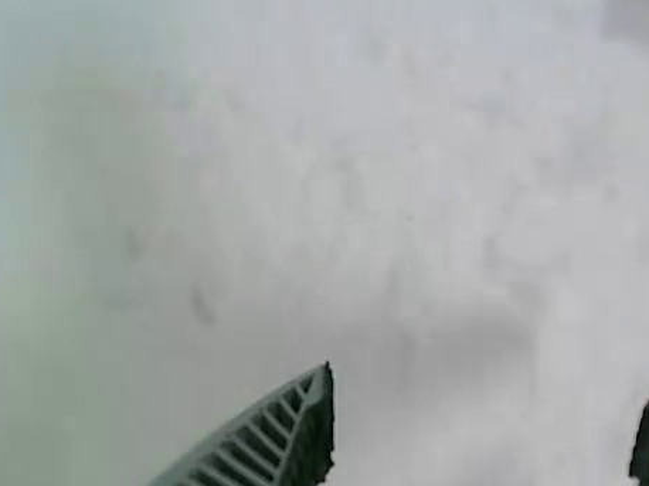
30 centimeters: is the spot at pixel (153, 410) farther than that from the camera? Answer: no
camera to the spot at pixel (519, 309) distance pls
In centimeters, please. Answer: 15.3 centimeters
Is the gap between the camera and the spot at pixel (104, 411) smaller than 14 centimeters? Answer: no
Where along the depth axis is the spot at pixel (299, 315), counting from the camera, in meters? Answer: 0.167 meters
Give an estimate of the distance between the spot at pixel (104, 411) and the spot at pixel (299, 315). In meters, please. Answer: 0.060 meters
